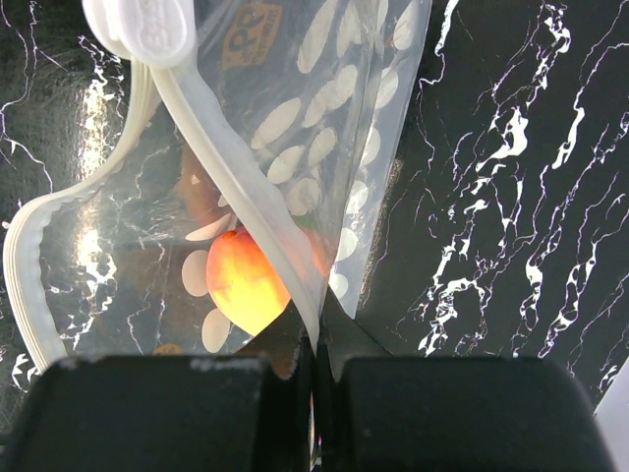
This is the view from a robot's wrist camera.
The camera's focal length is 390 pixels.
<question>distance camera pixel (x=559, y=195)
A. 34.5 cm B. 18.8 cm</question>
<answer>A. 34.5 cm</answer>
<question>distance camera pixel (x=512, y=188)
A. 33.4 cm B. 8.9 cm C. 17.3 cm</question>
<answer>A. 33.4 cm</answer>
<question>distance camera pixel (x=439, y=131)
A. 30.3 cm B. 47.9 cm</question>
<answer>A. 30.3 cm</answer>
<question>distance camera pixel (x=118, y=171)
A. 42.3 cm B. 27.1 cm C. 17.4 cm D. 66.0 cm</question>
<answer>B. 27.1 cm</answer>
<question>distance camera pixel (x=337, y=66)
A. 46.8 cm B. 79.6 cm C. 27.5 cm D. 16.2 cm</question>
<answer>C. 27.5 cm</answer>
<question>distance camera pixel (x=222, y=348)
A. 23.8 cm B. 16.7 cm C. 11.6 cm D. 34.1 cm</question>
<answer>D. 34.1 cm</answer>
